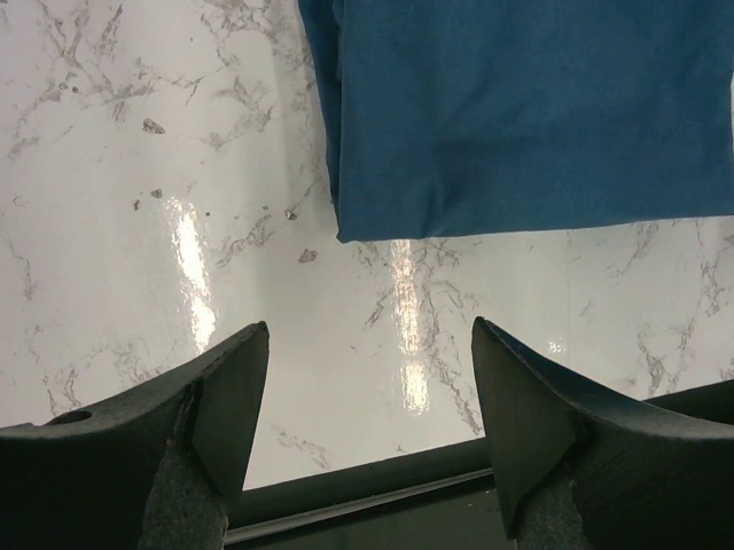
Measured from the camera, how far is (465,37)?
0.745 feet

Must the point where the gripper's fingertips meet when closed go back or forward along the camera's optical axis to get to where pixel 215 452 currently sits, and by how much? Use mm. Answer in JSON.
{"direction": "back", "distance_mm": 49}

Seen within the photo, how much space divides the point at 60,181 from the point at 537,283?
10.99 inches

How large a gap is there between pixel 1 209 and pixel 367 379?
214 millimetres

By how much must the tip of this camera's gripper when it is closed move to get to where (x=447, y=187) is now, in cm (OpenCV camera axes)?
(4.1, -6.6, 9.0)

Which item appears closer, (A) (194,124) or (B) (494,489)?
(A) (194,124)

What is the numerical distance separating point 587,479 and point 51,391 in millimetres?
271

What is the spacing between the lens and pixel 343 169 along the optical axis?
22.4 cm

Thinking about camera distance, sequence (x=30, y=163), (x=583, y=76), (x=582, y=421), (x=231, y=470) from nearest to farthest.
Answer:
(x=582, y=421)
(x=231, y=470)
(x=30, y=163)
(x=583, y=76)

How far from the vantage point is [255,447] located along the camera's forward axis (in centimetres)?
27.1

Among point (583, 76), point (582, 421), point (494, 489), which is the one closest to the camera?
point (582, 421)

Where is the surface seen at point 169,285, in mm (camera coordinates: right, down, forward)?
(-112, 5, 244)

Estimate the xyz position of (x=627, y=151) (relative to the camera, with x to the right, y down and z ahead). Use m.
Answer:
(0.145, -0.071, 0.254)

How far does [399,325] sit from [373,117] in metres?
0.124

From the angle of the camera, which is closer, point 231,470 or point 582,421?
point 582,421

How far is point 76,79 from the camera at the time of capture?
0.218 metres

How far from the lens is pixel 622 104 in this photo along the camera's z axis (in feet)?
0.830

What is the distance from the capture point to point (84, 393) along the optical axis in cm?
24.4

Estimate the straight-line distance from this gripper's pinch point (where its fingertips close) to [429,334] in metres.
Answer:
0.140

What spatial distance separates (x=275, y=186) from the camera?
24.7 centimetres

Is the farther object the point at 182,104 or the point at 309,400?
the point at 309,400

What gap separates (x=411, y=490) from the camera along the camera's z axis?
0.308 meters

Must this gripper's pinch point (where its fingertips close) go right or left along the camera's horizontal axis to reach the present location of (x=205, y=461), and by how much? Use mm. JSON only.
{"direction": "left", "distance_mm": 34}

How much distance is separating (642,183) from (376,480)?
0.247 m

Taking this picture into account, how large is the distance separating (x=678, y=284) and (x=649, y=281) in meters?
0.025

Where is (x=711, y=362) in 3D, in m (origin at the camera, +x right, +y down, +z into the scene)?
(0.258, 0.066, 0.339)

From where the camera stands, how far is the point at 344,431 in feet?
0.926
